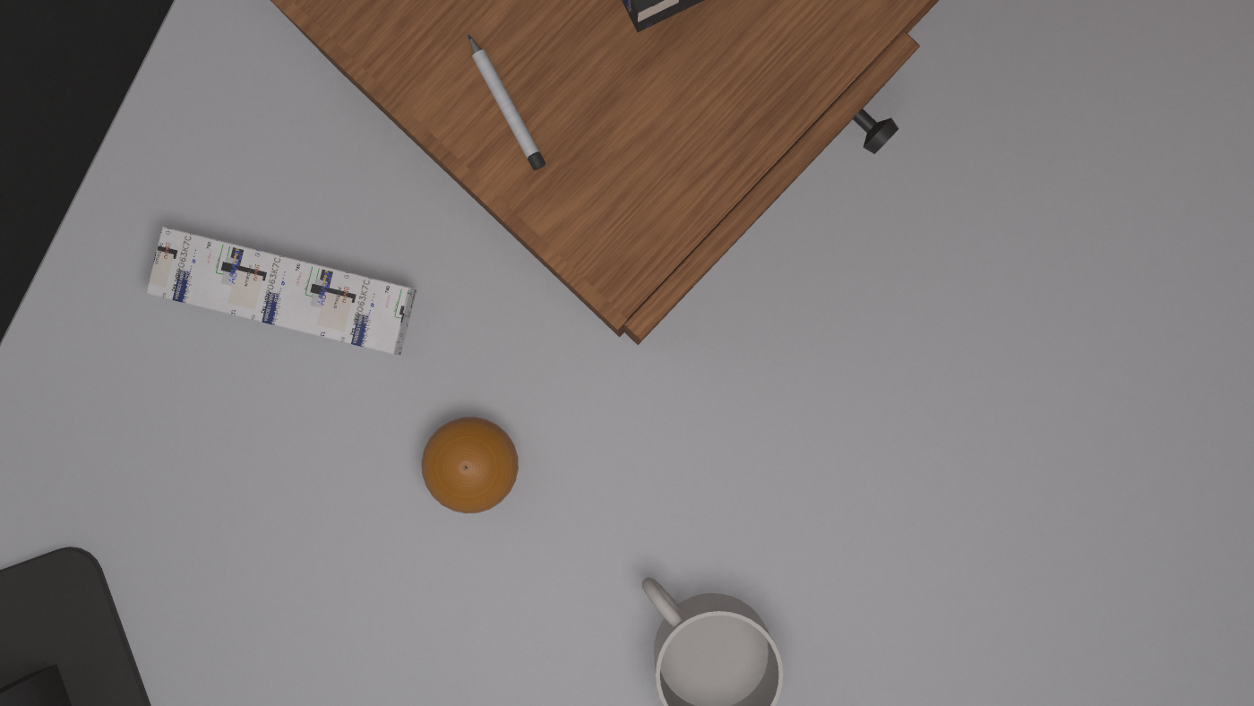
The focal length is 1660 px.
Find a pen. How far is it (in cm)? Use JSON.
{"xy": [506, 106], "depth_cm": 100.6}
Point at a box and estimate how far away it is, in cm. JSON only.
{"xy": [281, 291], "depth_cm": 124.6}
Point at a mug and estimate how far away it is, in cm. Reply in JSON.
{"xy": [713, 651], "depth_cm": 127.9}
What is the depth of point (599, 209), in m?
1.014
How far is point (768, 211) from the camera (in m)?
1.286
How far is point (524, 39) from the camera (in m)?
1.015
